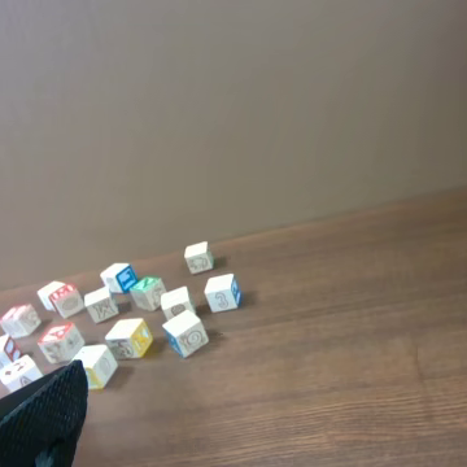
> Does the pale cube near x=21, y=374 lie left or right of the jaws?
left
> find the forward offset of the pale cube near x=21, y=374 from the fingertips along the approach axis
0.236 m
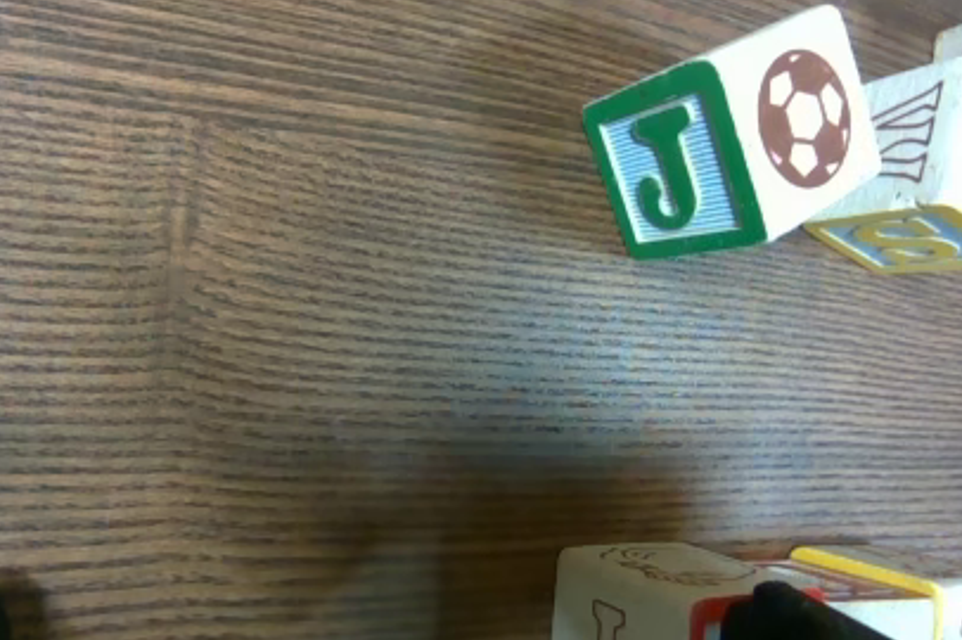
> Does the pale figure cube near x=939, y=216 lie left or right of the jaws?
right
> find the forward offset of the pale figure cube near x=939, y=216 from the fingertips along the approach axis
0.066 m
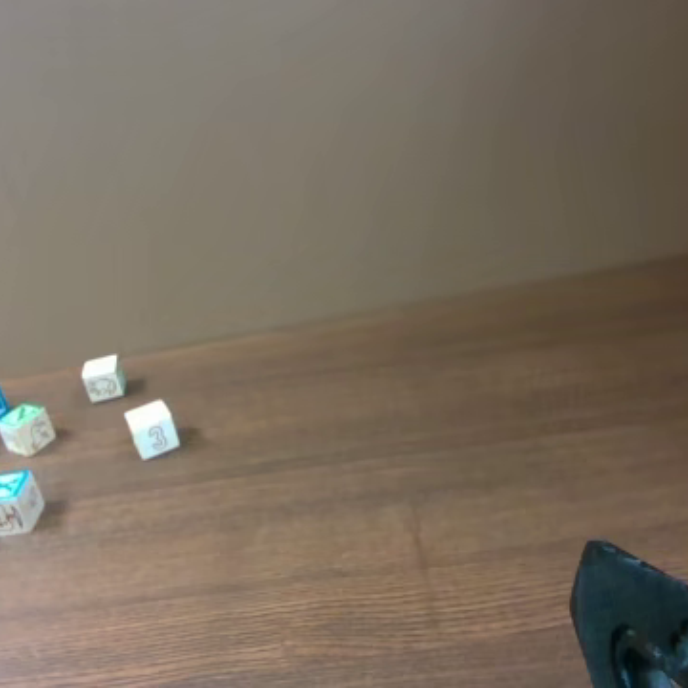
> Does the drawing near x=2, y=515 lie left or right of the jaws?
left
> find the forward offset of the drawing near x=2, y=515 from the fingertips along the approach axis
0.247 m
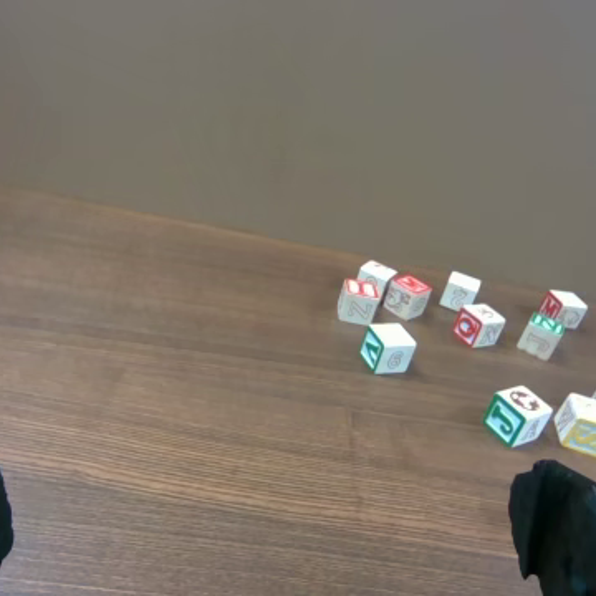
> Does the pale cube near x=586, y=427 lie left or right of the jaws?
right
> find the forward offset of the pale cube near x=586, y=427 from the fingertips along the approach axis
0.235 m
